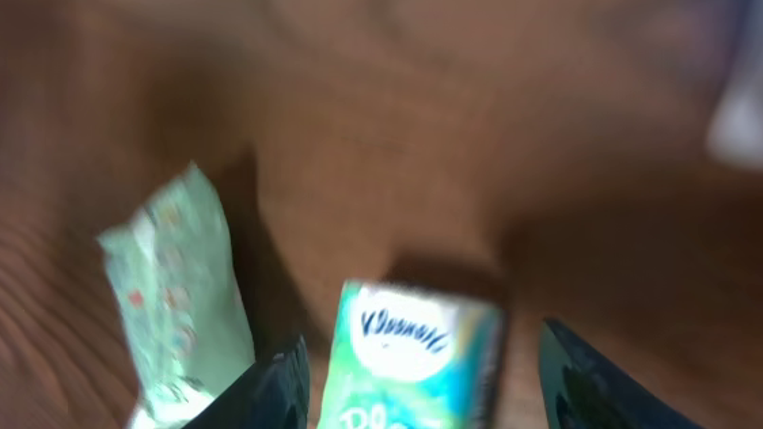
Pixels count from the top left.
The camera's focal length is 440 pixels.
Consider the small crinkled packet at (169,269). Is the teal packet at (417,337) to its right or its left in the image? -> Right
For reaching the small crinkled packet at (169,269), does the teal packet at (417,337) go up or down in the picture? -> Up
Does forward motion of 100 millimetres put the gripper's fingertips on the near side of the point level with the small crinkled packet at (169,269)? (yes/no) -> No
